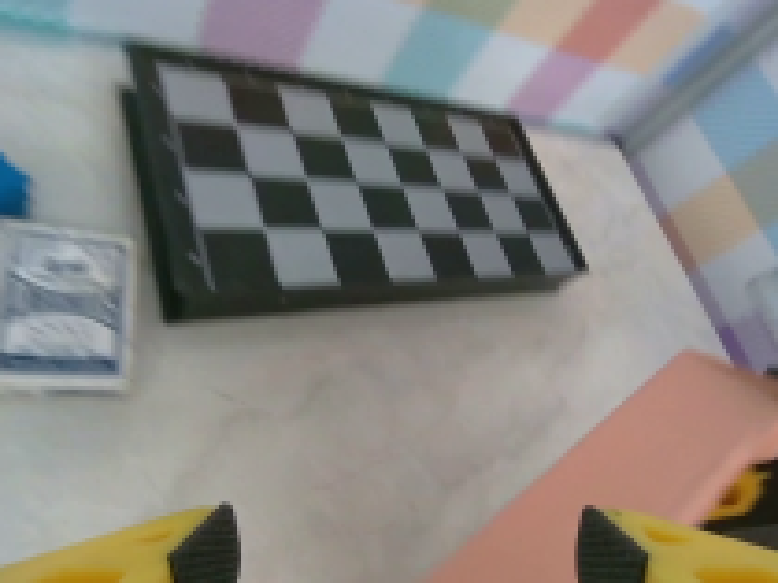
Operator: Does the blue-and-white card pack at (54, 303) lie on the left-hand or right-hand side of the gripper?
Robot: Left, no doubt.
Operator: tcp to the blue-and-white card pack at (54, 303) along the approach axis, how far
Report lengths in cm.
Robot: 18.4 centimetres from the fingertips.
